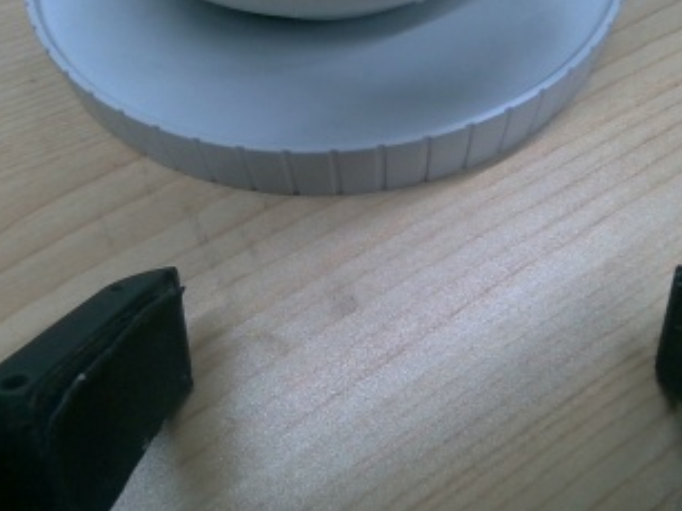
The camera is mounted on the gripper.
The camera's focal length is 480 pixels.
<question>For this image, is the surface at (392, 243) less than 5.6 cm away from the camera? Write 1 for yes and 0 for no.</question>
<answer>0</answer>
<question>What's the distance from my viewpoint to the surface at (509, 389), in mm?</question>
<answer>About 101 mm.</answer>
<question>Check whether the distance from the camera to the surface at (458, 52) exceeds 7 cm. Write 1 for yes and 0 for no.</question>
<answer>1</answer>
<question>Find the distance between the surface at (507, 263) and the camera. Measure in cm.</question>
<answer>About 11.4 cm.</answer>
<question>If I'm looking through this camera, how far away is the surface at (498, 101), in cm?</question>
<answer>About 11.3 cm.</answer>
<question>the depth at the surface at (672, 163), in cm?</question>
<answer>About 12.2 cm.</answer>
